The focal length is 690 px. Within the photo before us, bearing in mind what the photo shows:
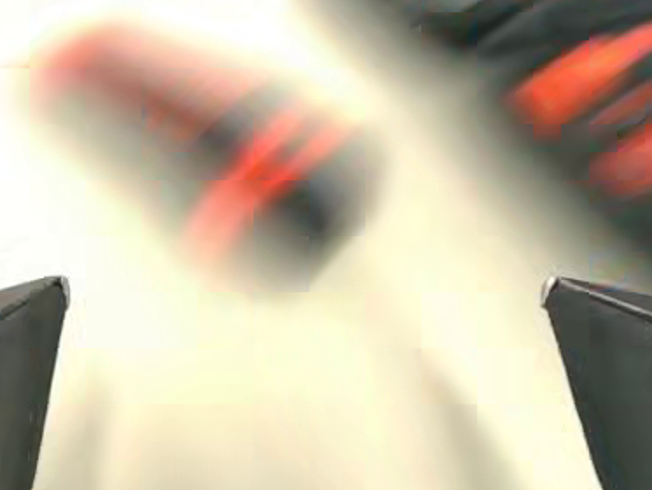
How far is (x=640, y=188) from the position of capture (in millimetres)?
189

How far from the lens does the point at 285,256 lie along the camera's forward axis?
17.4 cm

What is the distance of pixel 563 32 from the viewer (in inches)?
8.84

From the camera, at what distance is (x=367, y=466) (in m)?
0.135

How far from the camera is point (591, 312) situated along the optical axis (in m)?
0.095

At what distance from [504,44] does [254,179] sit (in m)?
0.102

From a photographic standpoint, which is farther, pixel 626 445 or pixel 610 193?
pixel 610 193

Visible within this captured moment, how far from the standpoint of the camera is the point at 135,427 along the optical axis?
136 millimetres

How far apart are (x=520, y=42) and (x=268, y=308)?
127 millimetres

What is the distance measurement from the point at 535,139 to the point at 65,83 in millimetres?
151

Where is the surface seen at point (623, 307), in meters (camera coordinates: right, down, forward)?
(0.036, 0.008, 0.088)

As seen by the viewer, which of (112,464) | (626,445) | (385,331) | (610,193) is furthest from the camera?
(610,193)

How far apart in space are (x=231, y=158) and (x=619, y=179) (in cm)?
10.3

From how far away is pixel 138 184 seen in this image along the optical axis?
0.189 m

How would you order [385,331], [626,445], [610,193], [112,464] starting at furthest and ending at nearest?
[610,193] > [385,331] > [112,464] > [626,445]

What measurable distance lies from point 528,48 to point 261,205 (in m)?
0.106

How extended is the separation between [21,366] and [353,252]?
107 mm

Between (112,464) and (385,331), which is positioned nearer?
(112,464)

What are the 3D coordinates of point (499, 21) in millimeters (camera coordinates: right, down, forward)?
(55, -72, 231)

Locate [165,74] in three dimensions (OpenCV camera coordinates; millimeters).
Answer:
(-49, -52, 206)

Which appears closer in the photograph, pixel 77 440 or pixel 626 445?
pixel 626 445

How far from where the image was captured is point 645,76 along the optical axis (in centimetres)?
21.2

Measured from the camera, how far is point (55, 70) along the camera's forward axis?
0.754 feet
